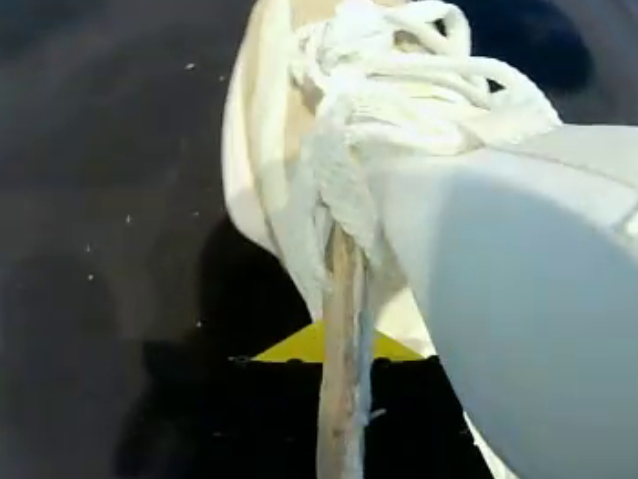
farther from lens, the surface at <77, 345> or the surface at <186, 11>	The surface at <186, 11>.
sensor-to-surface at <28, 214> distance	17.0 centimeters.
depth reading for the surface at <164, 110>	18.5 centimeters.
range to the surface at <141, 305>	16.9 centimeters.
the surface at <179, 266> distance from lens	17.3 centimeters.
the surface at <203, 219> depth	17.7 centimeters.
